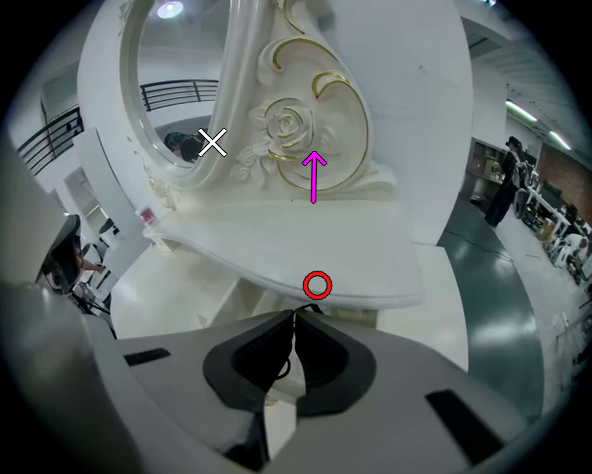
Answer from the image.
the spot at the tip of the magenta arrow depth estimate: 6 inches
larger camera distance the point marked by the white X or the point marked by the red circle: the point marked by the white X
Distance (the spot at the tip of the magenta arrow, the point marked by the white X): 6 inches
